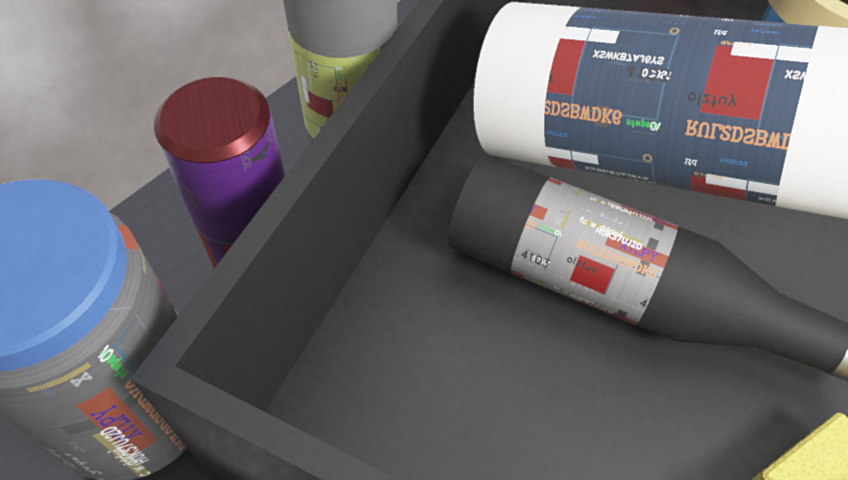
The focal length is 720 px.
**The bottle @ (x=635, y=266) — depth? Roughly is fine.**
approximately 38 centimeters

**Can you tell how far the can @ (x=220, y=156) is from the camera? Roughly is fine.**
approximately 32 centimeters

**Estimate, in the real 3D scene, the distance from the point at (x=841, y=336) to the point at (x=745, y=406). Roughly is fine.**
approximately 6 centimeters

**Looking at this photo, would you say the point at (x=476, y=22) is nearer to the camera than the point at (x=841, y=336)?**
no

